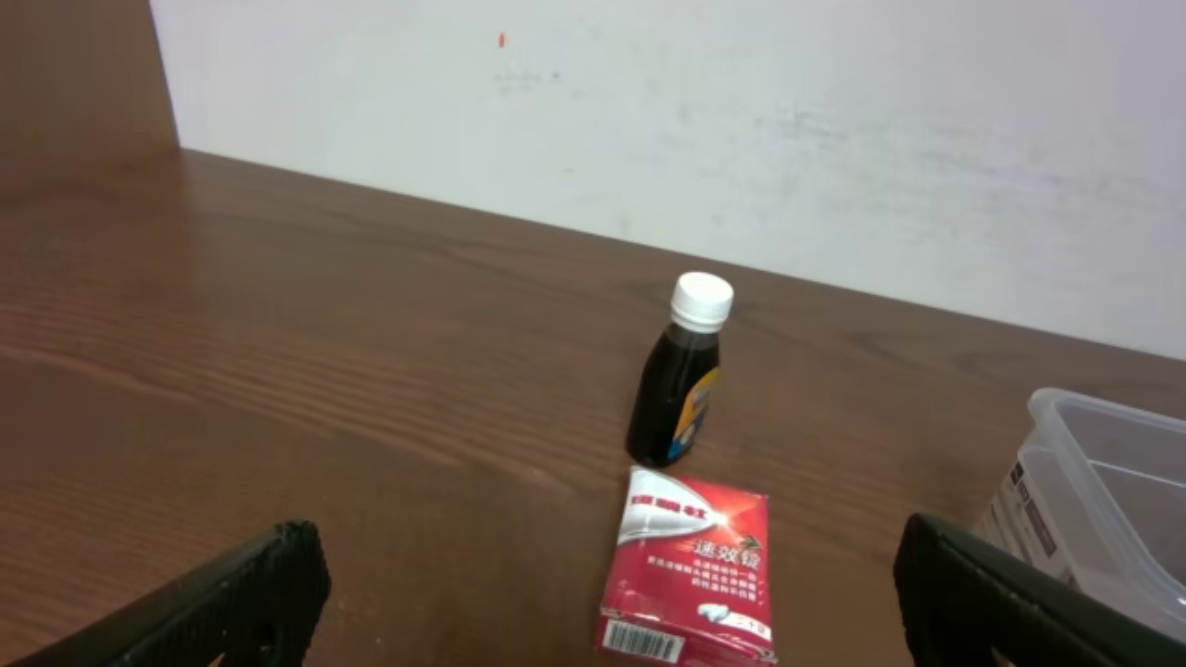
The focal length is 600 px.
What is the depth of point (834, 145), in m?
0.53
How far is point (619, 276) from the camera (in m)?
0.55
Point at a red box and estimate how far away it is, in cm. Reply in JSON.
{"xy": [686, 604], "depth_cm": 23.7}
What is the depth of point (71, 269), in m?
0.43
